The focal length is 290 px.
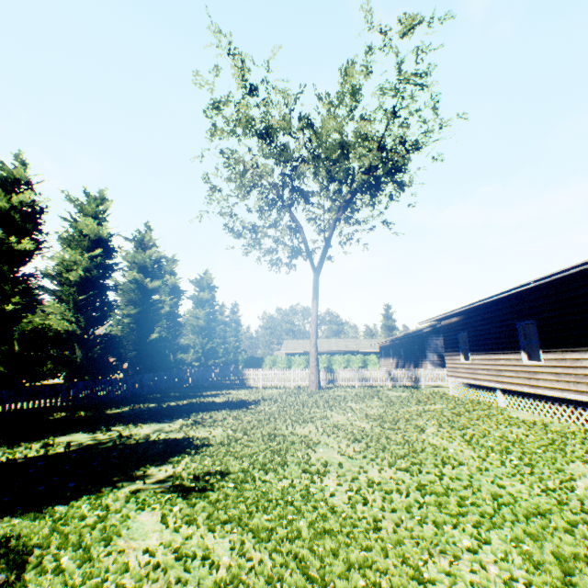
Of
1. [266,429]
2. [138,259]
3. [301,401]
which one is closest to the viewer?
[266,429]

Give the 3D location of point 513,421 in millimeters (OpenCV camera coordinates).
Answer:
(7133, 4142, 9570)

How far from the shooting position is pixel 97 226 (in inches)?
699

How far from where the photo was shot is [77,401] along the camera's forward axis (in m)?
13.5

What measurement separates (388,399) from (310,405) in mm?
4446

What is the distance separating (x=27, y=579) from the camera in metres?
2.87

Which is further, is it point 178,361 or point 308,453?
point 178,361

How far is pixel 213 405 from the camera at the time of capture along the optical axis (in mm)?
13844

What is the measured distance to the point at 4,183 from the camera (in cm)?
1231

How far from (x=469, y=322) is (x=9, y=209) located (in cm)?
2133

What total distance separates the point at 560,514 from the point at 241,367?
1848 inches

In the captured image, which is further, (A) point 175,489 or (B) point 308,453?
(B) point 308,453

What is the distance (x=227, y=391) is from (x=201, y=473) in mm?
14990

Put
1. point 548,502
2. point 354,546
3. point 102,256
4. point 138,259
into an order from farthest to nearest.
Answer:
1. point 138,259
2. point 102,256
3. point 548,502
4. point 354,546

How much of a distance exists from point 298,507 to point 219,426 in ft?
19.0

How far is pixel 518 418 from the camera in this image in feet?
33.2

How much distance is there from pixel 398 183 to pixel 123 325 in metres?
24.5

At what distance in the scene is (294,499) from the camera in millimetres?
4512

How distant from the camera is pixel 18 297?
448 inches

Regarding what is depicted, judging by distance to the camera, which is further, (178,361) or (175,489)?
(178,361)

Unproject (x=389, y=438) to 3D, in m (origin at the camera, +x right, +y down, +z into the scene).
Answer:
(2.58, 3.92, 7.96)

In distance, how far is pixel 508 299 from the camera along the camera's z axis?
11.7 metres

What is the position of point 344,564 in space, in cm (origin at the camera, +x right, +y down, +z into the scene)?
(55, 289, 314)
